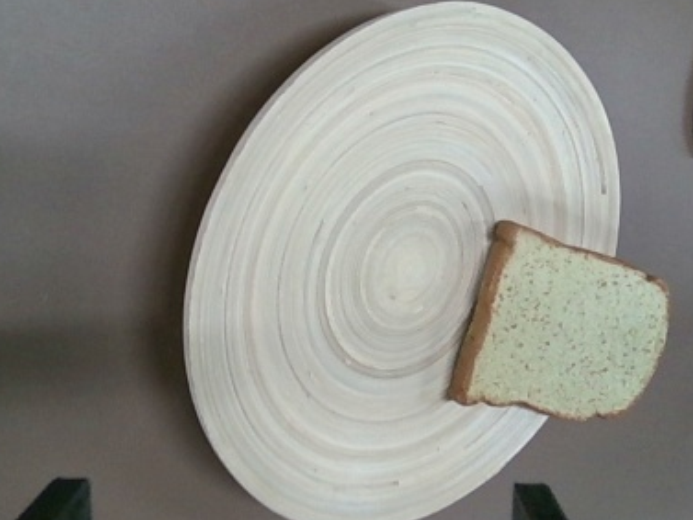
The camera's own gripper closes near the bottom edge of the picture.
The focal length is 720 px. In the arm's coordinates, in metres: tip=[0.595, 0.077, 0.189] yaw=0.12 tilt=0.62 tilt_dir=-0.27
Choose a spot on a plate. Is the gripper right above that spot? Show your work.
Plate: pixel (363, 274)
Where the gripper would land: (85, 258)
Error right in the picture ≈ 0.144 m
Error up in the picture ≈ -0.037 m
Picture right, in the arm's axes = (cos(yaw), sin(yaw)) = (cos(0.12), sin(0.12)) = (0.993, 0.120)
Picture up, in the arm's axes = (-sin(yaw), cos(yaw)) = (-0.120, 0.993)
Move = error right × picture right + error up × picture up = 0.144 × (0.993, 0.120) + (-0.037) × (-0.120, 0.993) = (0.147, -0.019) m
Target = tip + move = (0.595, 0.077) + (0.147, -0.019) = (0.742, 0.058) m
Length of the move = √(0.147² + (-0.019)²) = 0.148 m
Lined up (within 0.02 m)? 0.148 ≥ 0.02, so no
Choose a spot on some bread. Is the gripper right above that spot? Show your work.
Bread: pixel (567, 329)
Where the gripper would land: (85, 258)
Error right in the picture ≈ 0.273 m
Error up in the picture ≈ -0.093 m
Picture right, in the arm's axes = (cos(yaw), sin(yaw)) = (cos(0.12), sin(0.12)) = (0.993, 0.120)
Picture up, in the arm's axes = (-sin(yaw), cos(yaw)) = (-0.120, 0.993)
Move = error right × picture right + error up × picture up = 0.273 × (0.993, 0.120) + (-0.093) × (-0.120, 0.993) = (0.282, -0.060) m
Target = tip + move = (0.595, 0.077) + (0.282, -0.060) = (0.877, 0.017) m
Length of the move = √(0.282² + (-0.060)²) = 0.288 m
Lined up (within 0.02 m)? 0.288 ≥ 0.02, so no
